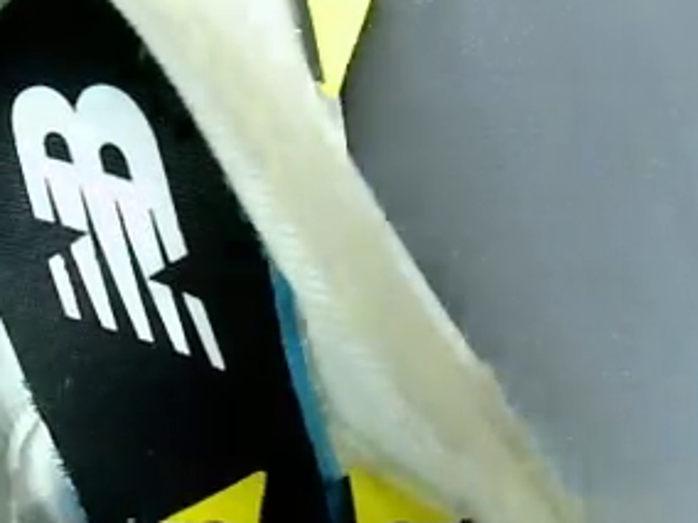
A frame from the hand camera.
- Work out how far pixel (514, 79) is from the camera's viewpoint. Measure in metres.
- Approx. 0.114 m
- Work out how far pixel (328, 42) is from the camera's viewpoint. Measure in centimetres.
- Approx. 9.0 cm
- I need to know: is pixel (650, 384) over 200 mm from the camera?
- No
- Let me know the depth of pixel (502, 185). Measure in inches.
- Approx. 4.6 in
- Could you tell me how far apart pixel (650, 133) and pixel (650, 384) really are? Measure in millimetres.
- Approx. 67 mm
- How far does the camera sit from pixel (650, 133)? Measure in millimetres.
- Approx. 115 mm
